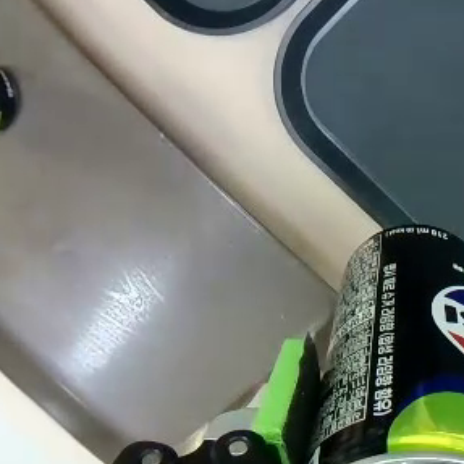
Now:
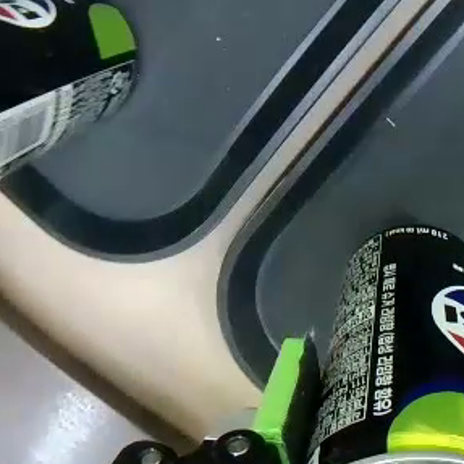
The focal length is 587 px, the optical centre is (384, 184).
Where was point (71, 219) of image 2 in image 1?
[176, 7]
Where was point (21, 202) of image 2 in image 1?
out of view
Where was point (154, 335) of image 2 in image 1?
[219, 103]
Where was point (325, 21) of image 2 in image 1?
out of view
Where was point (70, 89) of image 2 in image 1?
out of view
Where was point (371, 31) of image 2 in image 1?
out of view
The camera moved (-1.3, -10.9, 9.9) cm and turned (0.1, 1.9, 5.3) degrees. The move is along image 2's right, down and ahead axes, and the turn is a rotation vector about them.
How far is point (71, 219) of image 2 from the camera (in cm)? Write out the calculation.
Match in image 1: (176, 7)
Lens distortion: too large to triangulate
Depth ≈ 22.6 cm
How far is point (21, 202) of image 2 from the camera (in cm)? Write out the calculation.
Match in image 1: out of view, so can't triangulate
Depth ≈ 21.7 cm
